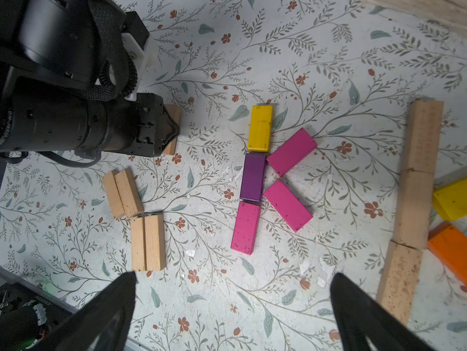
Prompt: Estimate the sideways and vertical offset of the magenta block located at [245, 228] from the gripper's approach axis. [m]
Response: 0.013 to the right and 0.091 down

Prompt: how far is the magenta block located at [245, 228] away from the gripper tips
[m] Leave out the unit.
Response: 0.168

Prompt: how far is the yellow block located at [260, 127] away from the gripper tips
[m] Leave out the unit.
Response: 0.211

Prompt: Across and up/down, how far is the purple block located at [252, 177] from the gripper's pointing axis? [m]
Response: 0.023 to the right and 0.038 down

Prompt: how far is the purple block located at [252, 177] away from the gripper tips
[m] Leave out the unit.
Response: 0.180

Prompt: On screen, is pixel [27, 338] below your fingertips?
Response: yes

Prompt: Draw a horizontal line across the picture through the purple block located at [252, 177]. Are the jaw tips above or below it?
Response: below

